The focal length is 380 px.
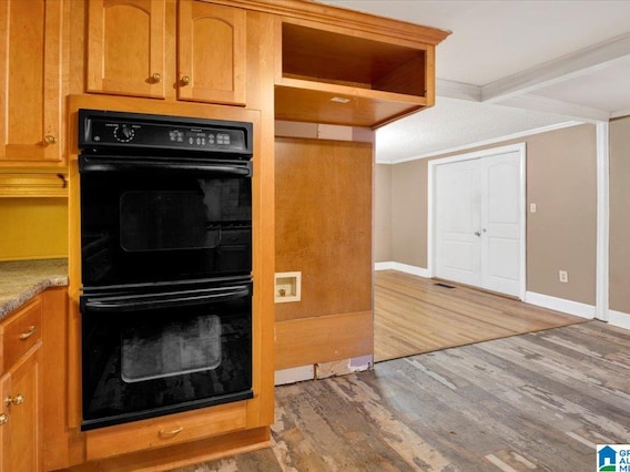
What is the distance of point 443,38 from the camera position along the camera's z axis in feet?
7.23

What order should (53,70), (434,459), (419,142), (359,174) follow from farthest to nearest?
(419,142)
(359,174)
(434,459)
(53,70)

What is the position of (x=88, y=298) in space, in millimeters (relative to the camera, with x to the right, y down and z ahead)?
(-915, 253, 1547)

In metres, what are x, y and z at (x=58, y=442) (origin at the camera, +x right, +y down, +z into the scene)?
(-1.07, 0.86, 1.60)

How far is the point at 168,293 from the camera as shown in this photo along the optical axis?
1.64 meters

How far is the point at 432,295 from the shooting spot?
545 cm

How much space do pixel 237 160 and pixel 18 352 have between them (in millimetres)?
1104

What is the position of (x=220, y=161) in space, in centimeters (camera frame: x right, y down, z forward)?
(-42, -33, 171)

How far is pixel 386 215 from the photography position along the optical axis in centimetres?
772

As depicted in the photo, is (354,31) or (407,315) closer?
(354,31)

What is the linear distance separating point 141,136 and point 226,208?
456mm

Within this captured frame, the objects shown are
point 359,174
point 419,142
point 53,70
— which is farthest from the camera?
point 419,142

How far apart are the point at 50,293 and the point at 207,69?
3.83 ft

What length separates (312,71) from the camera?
98.1 inches

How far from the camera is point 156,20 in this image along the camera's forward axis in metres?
1.64

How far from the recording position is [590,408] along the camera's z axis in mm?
2322

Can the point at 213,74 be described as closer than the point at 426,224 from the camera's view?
Yes

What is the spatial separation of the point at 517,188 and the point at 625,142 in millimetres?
1356

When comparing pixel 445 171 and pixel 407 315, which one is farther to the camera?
pixel 445 171

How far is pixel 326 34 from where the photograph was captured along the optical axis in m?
2.02

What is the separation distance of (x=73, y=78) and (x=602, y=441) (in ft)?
9.92

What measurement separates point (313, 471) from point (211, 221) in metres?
1.23

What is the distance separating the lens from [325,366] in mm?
2758
